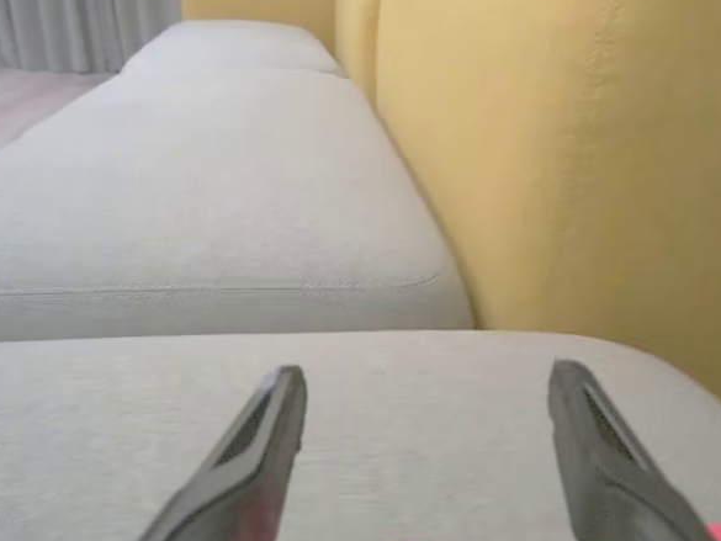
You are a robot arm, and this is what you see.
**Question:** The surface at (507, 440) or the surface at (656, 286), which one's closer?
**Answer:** the surface at (507, 440)

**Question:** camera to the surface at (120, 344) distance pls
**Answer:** approx. 15.4 in

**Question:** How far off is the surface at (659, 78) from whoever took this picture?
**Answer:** approx. 17.5 in

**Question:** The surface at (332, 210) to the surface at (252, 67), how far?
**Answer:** approx. 34.1 in

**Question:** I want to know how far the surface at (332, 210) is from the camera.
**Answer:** approx. 25.3 in

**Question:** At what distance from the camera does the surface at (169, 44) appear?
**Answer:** approx. 70.4 in

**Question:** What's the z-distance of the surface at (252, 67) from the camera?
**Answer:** approx. 54.9 in

